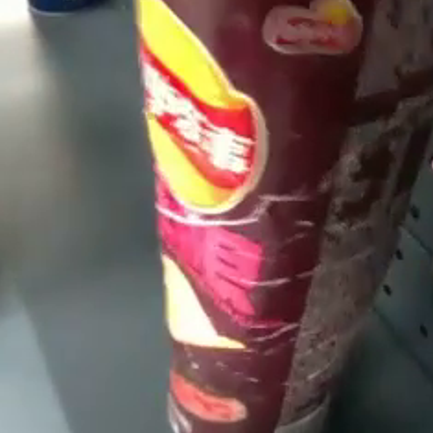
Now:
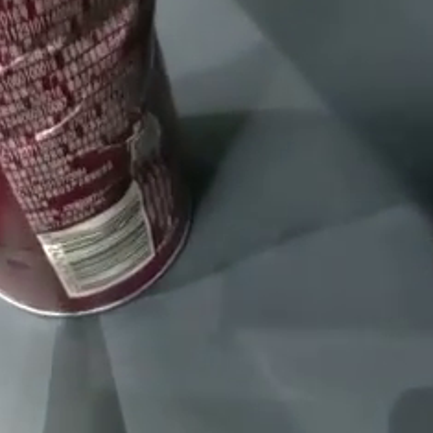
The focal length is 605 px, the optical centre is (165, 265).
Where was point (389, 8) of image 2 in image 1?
hidden
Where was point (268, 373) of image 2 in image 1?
out of view
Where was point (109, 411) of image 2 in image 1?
out of view
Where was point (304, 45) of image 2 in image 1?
[111, 408]
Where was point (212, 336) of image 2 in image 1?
out of view
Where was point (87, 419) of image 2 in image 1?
out of view
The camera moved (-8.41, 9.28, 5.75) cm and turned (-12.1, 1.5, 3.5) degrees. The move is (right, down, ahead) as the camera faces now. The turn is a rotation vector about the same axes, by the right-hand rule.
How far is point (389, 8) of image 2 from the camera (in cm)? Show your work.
Match in image 1: hidden, so can't triangulate
Depth by eye ≈ 23.7 cm
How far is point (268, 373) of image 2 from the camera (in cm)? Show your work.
Match in image 1: out of view, so can't triangulate
Depth by eye ≈ 17.0 cm
